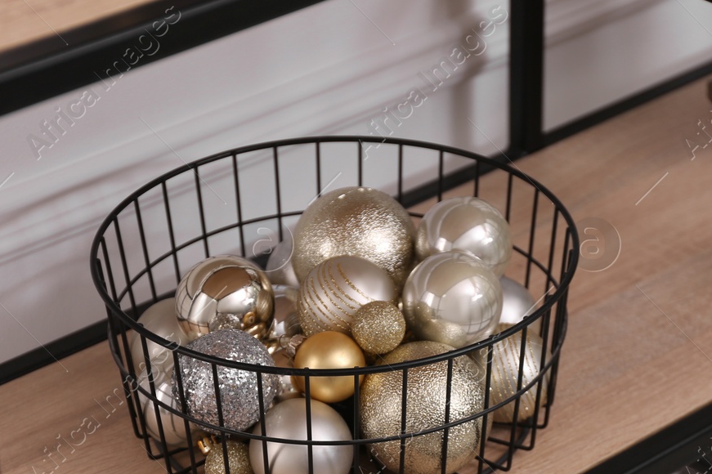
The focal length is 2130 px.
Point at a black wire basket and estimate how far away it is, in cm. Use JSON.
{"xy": [257, 230], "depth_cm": 138.6}
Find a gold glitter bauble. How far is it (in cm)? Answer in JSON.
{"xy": [423, 412], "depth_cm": 110.2}
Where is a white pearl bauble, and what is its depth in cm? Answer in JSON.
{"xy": [297, 455], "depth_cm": 110.0}
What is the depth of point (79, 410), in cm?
119.8
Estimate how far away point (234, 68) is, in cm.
132.4
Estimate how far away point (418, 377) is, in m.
1.101
